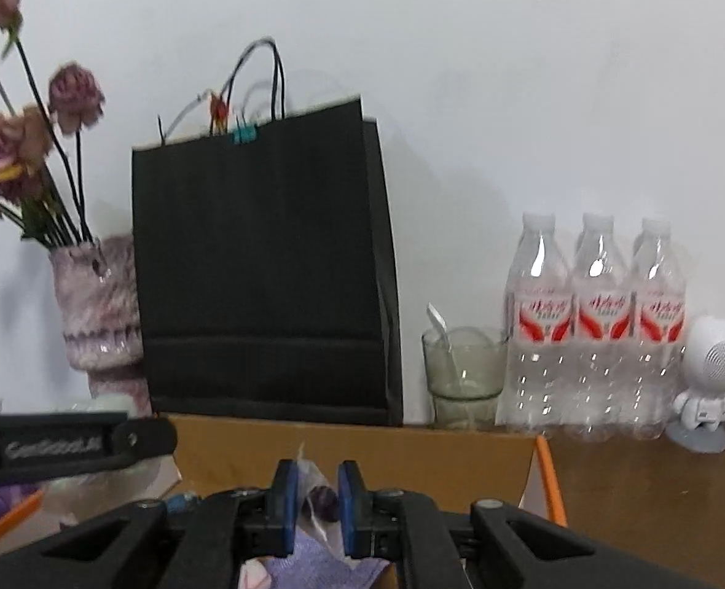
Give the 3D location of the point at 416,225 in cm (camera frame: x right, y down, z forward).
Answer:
(5.8, -7.4, 48.3)

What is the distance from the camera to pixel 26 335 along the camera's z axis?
0.65m

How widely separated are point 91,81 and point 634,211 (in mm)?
561

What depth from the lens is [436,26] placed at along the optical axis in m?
0.43

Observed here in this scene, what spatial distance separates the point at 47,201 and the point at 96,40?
1.024ft

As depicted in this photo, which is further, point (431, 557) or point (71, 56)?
point (71, 56)

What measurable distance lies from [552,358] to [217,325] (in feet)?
1.07

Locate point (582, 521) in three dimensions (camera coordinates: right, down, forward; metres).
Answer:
(0.181, 0.171, 0.300)

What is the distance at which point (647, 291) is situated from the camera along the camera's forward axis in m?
0.39

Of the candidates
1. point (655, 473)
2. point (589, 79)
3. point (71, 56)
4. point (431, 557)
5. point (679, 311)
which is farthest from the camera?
point (71, 56)

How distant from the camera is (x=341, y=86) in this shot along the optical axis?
47.1 centimetres

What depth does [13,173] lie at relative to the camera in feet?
1.12

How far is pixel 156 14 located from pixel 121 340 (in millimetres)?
446

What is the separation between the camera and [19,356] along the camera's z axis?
2.192ft

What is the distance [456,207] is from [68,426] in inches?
16.67

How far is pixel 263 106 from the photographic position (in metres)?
0.49

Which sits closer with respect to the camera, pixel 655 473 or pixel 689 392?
pixel 655 473

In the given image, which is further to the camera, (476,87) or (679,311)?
(476,87)

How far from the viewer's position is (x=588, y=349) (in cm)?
40.7

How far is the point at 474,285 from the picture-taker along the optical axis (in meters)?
0.48

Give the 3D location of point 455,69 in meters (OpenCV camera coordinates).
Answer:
(0.103, -0.243, 0.441)

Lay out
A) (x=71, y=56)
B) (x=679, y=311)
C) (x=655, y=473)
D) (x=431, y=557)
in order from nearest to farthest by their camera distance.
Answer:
(x=431, y=557) < (x=655, y=473) < (x=679, y=311) < (x=71, y=56)

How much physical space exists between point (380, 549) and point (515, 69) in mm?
479
